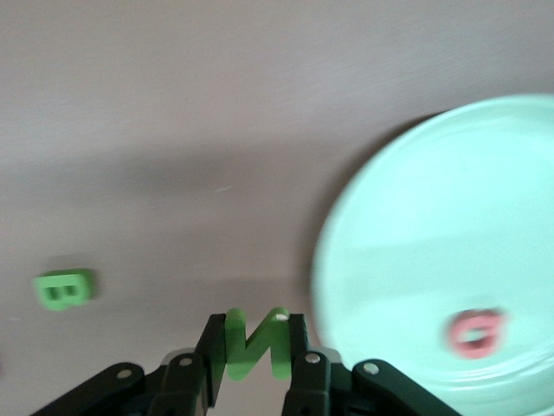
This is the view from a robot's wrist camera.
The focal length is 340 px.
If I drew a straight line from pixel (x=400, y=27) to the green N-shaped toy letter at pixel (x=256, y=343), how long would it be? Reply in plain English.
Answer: ~7.0 inches
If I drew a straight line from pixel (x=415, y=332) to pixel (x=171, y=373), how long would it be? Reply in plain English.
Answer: ~6.5 inches
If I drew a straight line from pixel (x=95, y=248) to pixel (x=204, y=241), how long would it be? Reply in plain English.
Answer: ~2.8 inches
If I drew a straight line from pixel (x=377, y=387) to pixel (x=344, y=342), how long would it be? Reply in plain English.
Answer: ~4.0 inches
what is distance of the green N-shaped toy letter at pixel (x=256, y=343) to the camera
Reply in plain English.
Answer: Depth: 5.7 inches.
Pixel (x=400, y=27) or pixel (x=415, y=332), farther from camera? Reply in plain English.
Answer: Pixel (x=415, y=332) sits farther back.
